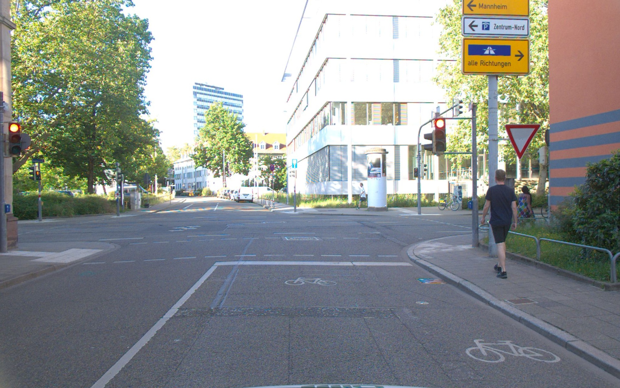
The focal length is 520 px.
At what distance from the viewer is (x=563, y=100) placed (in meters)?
16.6

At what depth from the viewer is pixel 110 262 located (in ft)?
40.6

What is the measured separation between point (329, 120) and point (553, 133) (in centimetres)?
3110

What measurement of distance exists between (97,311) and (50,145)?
112 feet

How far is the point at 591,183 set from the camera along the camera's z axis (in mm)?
9507

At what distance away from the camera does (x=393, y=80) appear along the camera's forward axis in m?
47.9

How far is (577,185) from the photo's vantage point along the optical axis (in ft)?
32.1

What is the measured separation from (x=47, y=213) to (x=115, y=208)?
17.7 feet

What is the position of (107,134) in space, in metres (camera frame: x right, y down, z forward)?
(-15.40, -3.98, 38.75)

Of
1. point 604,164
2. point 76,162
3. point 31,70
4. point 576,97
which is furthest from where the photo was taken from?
point 76,162

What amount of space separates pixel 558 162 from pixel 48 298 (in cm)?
1514

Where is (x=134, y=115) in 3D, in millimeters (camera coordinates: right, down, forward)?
(-12729, -5075, 36757)

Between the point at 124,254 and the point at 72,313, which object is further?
the point at 124,254

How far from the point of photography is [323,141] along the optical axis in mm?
49067

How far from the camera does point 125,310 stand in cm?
705

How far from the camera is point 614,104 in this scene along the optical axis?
14.3 metres

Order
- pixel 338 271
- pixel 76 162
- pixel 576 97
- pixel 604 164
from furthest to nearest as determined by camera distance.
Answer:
1. pixel 76 162
2. pixel 576 97
3. pixel 338 271
4. pixel 604 164

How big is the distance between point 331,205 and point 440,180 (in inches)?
509

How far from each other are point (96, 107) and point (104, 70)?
477 centimetres

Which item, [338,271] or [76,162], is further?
[76,162]

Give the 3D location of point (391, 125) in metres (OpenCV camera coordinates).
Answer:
(6.97, -5.69, 47.75)

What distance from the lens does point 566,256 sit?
9575 mm

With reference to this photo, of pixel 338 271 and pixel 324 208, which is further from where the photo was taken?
pixel 324 208
